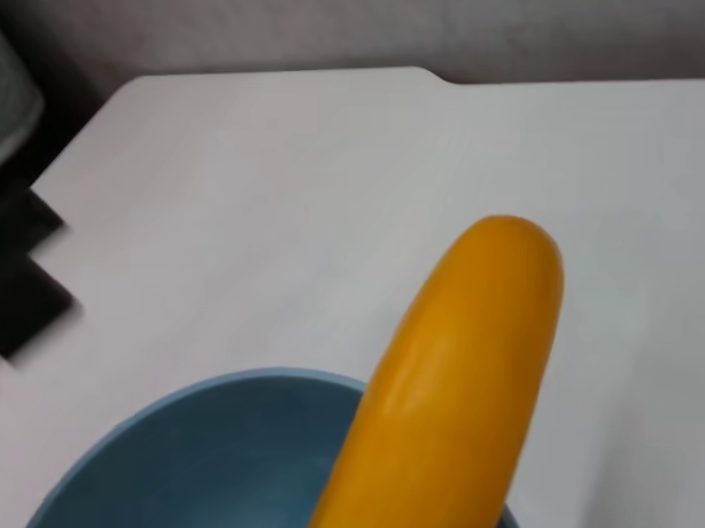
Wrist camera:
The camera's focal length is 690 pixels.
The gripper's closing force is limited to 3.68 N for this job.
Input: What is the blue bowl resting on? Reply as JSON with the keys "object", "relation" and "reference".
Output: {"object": "blue bowl", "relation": "on", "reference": "white table"}
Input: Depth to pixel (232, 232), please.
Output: 492 mm.
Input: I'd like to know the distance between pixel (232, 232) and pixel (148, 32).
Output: 268 mm.
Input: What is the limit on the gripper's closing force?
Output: The closing force is limited to 3.68 N.
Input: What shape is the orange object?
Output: Long, with a rounded, tapering tip
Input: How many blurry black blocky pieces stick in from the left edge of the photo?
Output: Two blurry black pieces stick in from the left edge.
